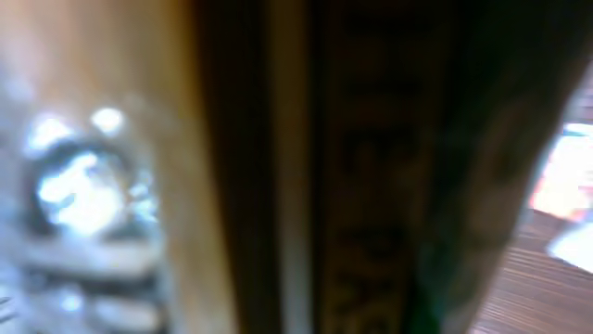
### I want to know how far the surface at 497,313 is from the camera.
A: 11.2in
B: 5.5in
C: 22.6in
D: 2.7in
A

### Estimate the distance from the camera to the surface at 577,186.
A: 10.0in
B: 21.2in
A

### How far off is the surface at 577,300 from whoever took this picture?
A: 26.3in
B: 42.4in
C: 10.1in
D: 16.3in
C

